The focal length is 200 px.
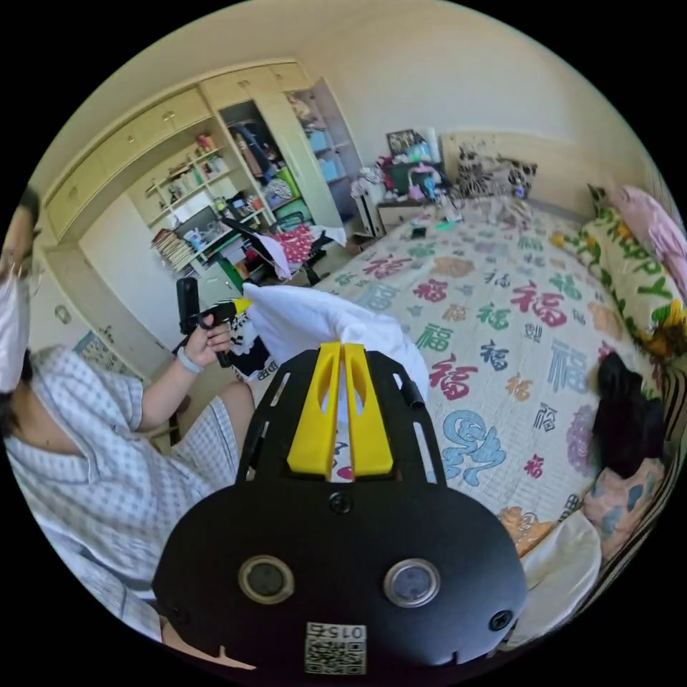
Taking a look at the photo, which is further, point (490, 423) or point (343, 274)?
point (343, 274)

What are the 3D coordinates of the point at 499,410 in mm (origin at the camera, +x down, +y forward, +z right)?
(150, 392, 393)

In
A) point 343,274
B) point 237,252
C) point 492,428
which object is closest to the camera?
point 492,428

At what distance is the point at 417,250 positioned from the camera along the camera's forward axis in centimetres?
100.9

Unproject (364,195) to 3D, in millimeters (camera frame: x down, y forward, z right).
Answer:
(-1804, 1961, 282)

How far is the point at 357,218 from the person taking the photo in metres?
2.75

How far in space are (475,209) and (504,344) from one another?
1302 mm

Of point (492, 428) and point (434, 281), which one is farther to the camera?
point (434, 281)

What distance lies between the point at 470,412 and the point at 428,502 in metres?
0.49

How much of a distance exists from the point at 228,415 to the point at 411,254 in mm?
1151

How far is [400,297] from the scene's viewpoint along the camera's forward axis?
791 millimetres

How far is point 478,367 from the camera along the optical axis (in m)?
0.48

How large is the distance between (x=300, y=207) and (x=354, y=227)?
0.86 m

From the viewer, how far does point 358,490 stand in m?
0.05

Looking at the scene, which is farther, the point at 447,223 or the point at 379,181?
the point at 379,181

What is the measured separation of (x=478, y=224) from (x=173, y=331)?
12.672 feet

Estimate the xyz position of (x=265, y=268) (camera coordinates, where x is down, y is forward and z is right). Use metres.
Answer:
(-1.219, 2.763, -1.123)

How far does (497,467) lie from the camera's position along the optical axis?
12.61 inches

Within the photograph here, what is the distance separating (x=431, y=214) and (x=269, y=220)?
1956 millimetres

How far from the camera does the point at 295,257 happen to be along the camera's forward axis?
4.480ft

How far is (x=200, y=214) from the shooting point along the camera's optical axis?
1924 mm

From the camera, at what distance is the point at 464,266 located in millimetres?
787

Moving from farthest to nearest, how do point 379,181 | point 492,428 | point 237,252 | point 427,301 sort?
1. point 237,252
2. point 379,181
3. point 427,301
4. point 492,428
